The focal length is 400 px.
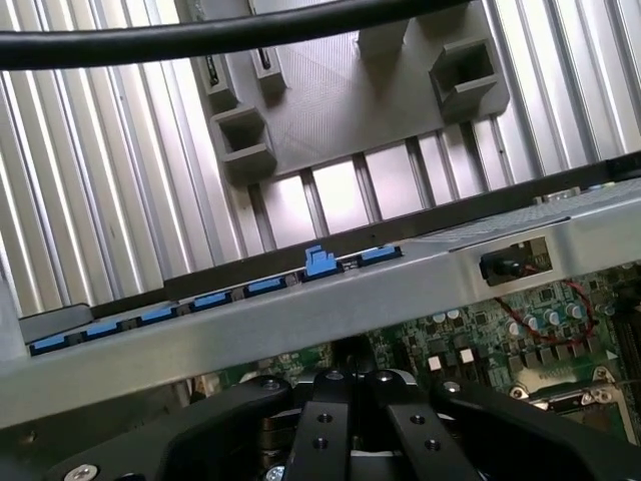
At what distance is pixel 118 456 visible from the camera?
0.077 metres

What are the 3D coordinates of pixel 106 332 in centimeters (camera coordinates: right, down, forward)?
(-7.8, 3.2, 14.2)

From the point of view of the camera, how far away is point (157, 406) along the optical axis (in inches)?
9.24

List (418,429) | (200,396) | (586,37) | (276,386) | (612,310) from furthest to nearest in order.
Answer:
(586,37), (612,310), (200,396), (276,386), (418,429)

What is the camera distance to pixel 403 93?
0.288m

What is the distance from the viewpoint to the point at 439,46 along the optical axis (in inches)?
11.28

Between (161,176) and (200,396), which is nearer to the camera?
(200,396)

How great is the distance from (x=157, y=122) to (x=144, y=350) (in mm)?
235

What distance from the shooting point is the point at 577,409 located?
264 millimetres

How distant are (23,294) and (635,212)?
385 mm

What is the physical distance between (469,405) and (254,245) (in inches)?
8.81

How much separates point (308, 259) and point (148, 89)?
9.10 inches

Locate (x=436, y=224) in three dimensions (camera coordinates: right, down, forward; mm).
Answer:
(84, -14, 282)

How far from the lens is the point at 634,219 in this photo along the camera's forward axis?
114mm

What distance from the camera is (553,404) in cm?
26.4

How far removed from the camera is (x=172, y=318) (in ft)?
0.460

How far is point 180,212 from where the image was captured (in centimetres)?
30.3

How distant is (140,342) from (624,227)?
14.8 centimetres

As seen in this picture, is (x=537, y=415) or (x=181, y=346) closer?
(x=537, y=415)

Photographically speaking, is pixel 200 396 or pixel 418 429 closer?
pixel 418 429

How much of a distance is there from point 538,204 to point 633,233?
138 millimetres

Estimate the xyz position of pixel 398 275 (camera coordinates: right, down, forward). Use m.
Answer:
(0.023, 0.009, 0.116)

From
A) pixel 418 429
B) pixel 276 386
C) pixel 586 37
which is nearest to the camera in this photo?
pixel 418 429
